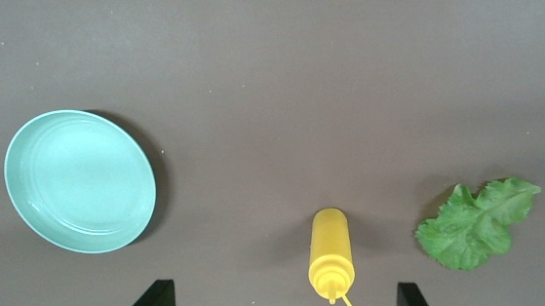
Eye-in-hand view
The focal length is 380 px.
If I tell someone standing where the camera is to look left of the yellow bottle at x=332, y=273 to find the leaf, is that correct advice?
No
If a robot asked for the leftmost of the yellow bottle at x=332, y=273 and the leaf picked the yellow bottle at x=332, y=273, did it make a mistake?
No
